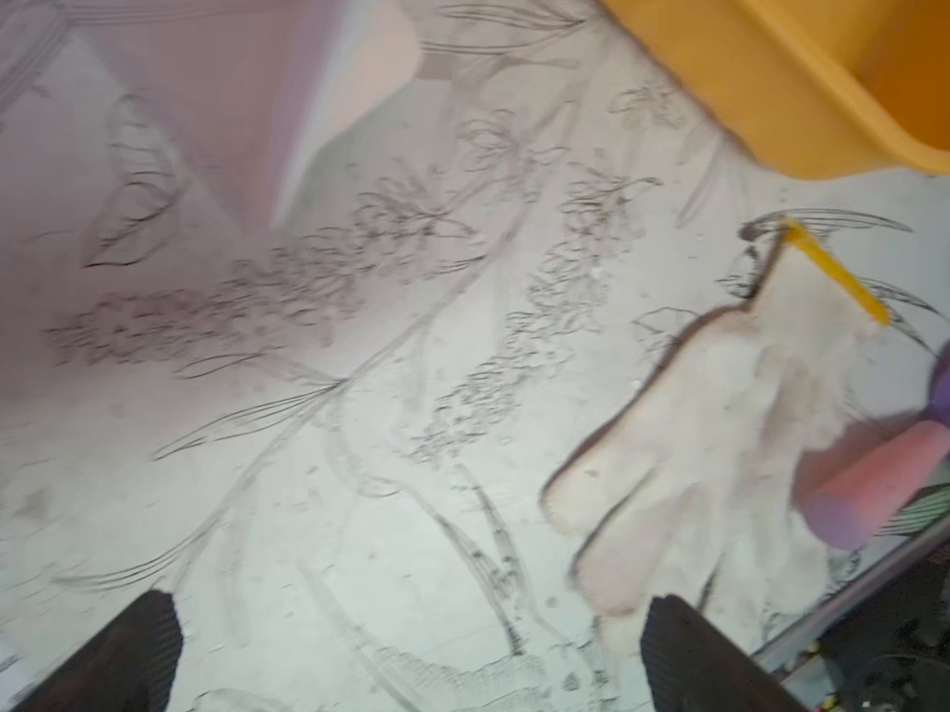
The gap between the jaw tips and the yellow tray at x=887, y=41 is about 356 mm.
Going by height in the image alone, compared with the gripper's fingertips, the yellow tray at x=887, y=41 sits higher.
